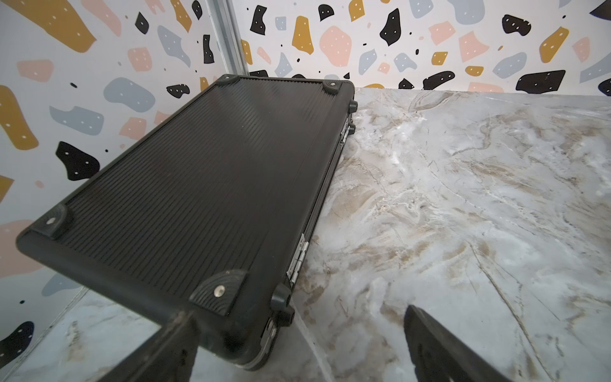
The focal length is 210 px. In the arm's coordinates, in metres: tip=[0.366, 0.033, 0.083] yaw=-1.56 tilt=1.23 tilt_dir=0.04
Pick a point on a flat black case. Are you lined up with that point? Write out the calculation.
Flat black case: at (198, 185)
Going straight down, the gripper lands at: (311, 355)
Offset right in the picture ≈ -0.088 m
Offset up in the picture ≈ 0.103 m
Picture right, in the arm's axes = (cos(yaw), sin(yaw)) = (cos(-1.56), sin(-1.56)) = (0.011, -1.000)
Picture up, in the arm's axes = (-sin(yaw), cos(yaw)) = (1.000, 0.011)
Move = offset right × picture right + offset up × picture up = -0.088 × (0.011, -1.000) + 0.103 × (1.000, 0.011) = (0.102, 0.089) m
Goal = tip + move = (0.366, 0.033) + (0.102, 0.089) = (0.468, 0.122) m
Distance to move = √(0.102² + 0.089²) = 0.135 m
Lined up (within 0.02 m)? 0.135 ≥ 0.02, so no
